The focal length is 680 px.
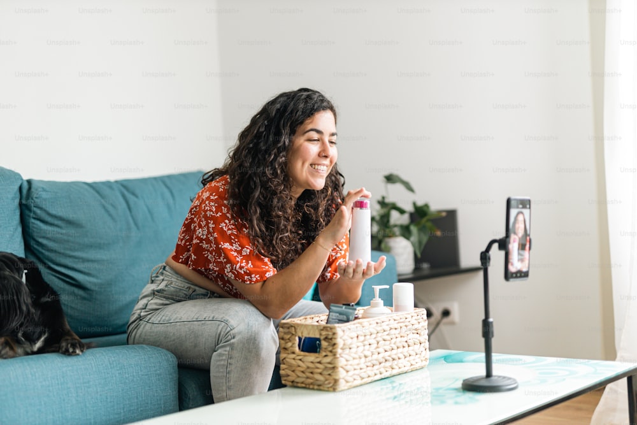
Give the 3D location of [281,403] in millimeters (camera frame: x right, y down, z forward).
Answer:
(-68, 354, 1270)

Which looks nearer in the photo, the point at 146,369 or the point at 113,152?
the point at 146,369

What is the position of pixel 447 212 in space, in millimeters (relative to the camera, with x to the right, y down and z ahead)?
(530, 0, 2807)

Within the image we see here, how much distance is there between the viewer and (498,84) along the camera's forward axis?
2744 mm

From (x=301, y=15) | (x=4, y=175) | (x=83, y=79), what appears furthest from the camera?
(x=301, y=15)

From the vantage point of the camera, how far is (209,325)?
1586 mm

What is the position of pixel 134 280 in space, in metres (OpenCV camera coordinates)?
(-0.57, 0.21, 2.11)

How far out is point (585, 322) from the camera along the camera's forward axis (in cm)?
259

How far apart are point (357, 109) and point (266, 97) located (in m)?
0.46

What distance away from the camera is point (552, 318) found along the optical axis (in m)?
2.65

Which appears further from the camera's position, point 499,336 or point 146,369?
point 499,336

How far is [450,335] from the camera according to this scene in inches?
113

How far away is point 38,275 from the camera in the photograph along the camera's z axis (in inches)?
67.0

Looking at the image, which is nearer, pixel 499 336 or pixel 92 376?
pixel 92 376

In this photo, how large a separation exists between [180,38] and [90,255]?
4.32 feet

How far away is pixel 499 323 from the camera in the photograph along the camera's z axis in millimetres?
2730

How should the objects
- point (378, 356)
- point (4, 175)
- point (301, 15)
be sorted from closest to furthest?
point (378, 356) → point (4, 175) → point (301, 15)

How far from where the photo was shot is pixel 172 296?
1776 millimetres

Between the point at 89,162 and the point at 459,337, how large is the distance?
1.64 m

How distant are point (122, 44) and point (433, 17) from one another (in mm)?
1279

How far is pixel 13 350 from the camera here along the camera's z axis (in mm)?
1539

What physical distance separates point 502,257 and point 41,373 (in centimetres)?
186

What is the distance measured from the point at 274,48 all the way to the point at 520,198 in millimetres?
2102
